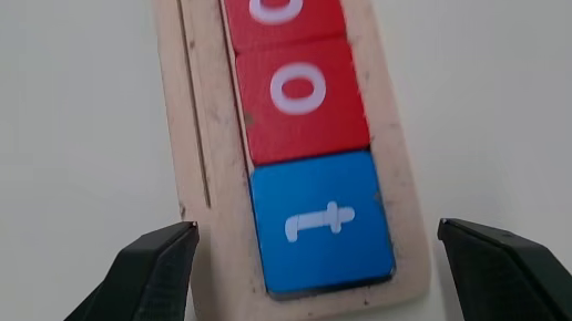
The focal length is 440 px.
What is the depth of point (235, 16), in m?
0.12
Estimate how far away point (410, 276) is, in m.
0.11
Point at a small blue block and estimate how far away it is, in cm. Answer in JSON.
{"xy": [322, 227], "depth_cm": 10.9}
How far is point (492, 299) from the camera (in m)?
0.08
